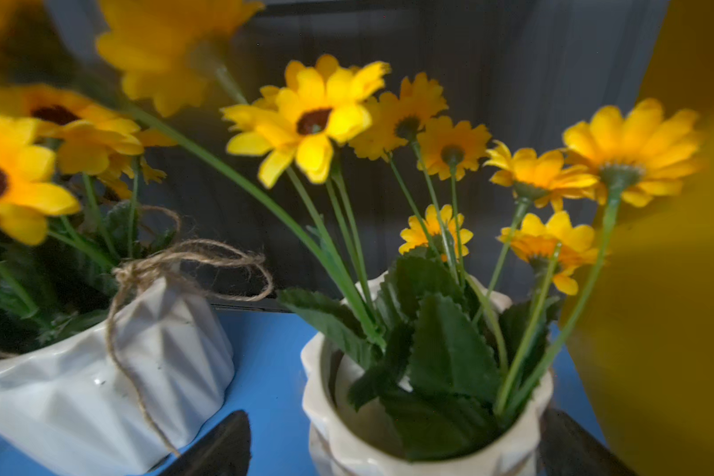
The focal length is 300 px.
Prompt: What lateral offset do the fingertips have to make up to be aligned with the white pot @ (x=62, y=402)? A rough figure will do.
Response: My estimate is 15 cm to the left.

Prompt: How far does the hand have to reach forward to get level with the white pot @ (x=62, y=402)? A rough figure will do.
Response: Roughly 3 cm.

